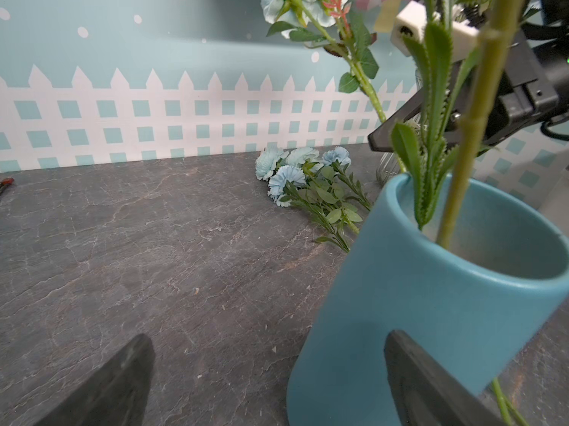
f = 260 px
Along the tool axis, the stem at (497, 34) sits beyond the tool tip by 1.1 cm.
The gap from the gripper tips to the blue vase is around 7.1 cm.
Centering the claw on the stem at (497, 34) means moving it 5.6 cm to the right and 9.5 cm up.
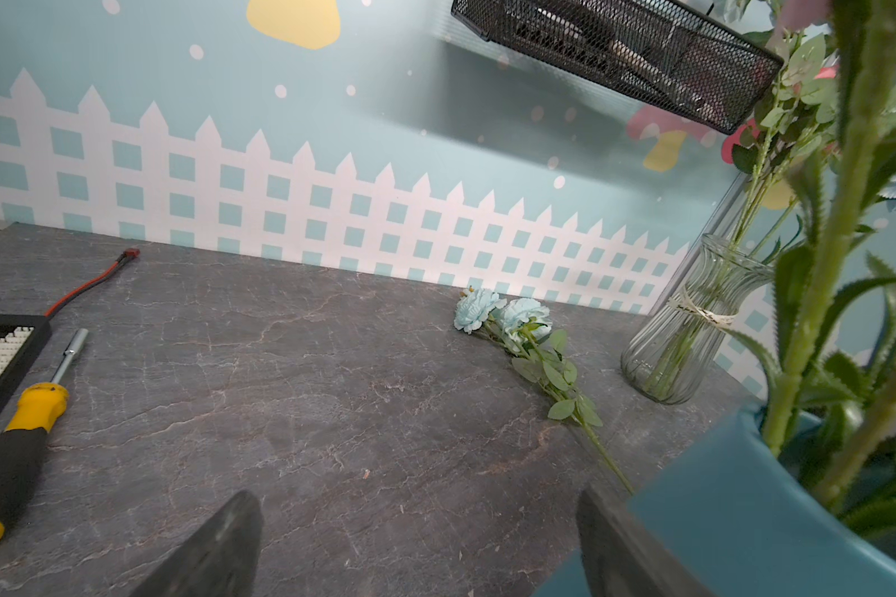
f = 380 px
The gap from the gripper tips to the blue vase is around 11.1 cm.
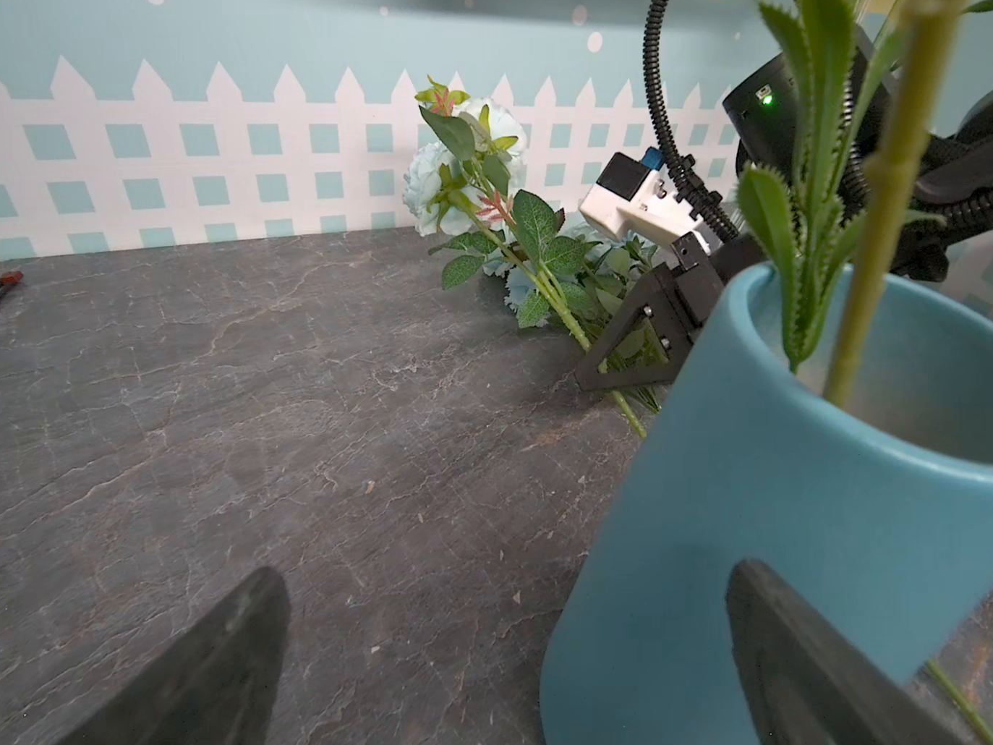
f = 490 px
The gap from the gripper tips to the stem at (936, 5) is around 11.0 cm.
